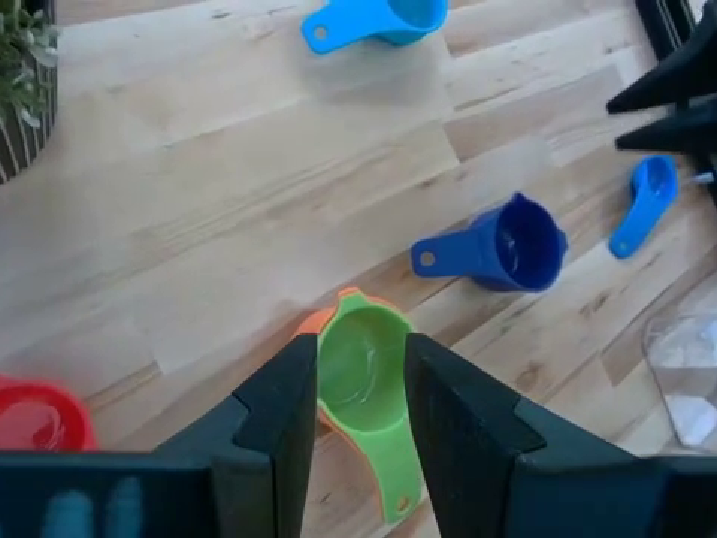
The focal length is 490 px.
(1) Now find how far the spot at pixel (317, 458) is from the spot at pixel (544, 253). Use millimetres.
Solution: ~250 millimetres
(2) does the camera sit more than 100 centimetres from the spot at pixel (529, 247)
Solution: no
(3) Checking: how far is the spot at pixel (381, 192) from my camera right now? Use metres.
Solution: ~0.390 metres
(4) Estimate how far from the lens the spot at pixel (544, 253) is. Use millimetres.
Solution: ~420 millimetres
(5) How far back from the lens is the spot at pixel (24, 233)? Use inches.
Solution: ~10.3 inches
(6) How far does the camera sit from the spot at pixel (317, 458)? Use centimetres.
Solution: ~33.3 centimetres
